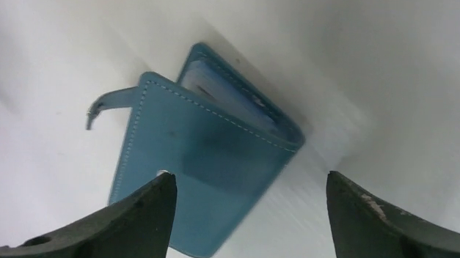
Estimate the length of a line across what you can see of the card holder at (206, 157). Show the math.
Real span ≈ 9.9 cm
Opposite edges: (118, 90), (252, 207)
Span in pixels = √((252 - 118)² + (207 - 90)²) = 178 px
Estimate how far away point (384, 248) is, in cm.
8.3
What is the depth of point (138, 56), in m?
0.188
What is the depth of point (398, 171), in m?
0.134
